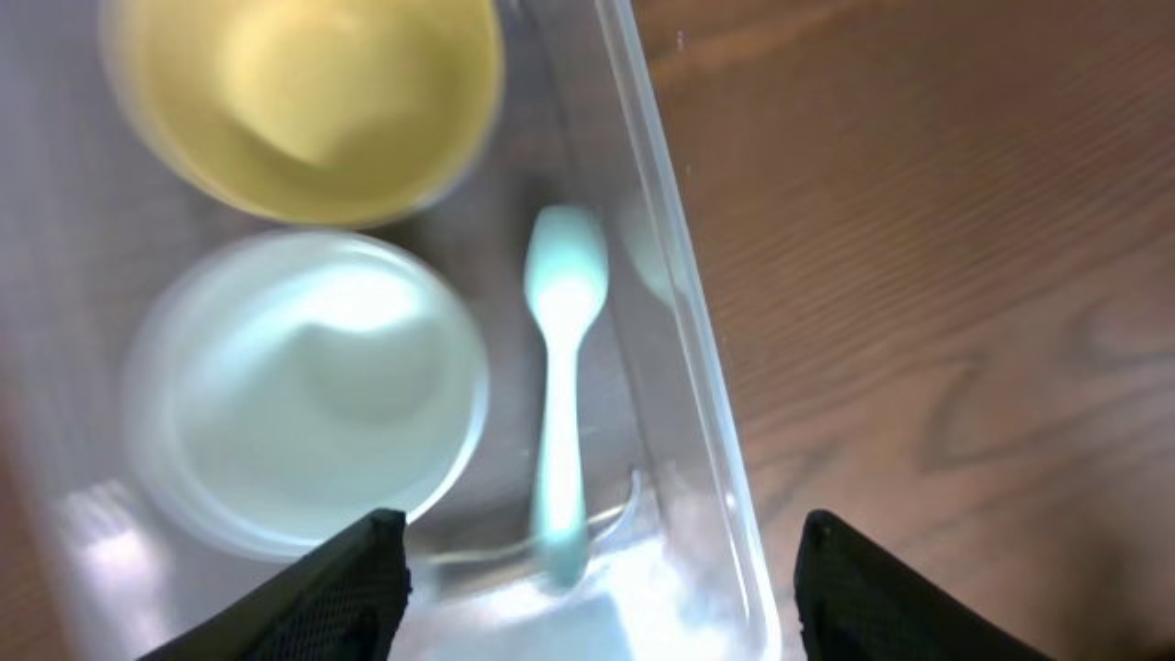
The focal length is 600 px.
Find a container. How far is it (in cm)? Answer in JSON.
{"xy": [107, 226], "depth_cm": 24.4}
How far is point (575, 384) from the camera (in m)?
0.273
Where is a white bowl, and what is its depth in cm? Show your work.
Location: (307, 368)
Edges: (127, 444), (478, 332)
Apparent size = sqrt((478 - 127)^2 + (444 - 332)^2) = 368 px
Physical size ≈ 15.3 cm
Depth = focal length * physical size / apparent size = 600 * 15.3 / 368 = 24.9 cm
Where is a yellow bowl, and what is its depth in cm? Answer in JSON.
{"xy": [313, 103], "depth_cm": 23.7}
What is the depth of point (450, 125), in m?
0.239
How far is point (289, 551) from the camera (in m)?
0.253
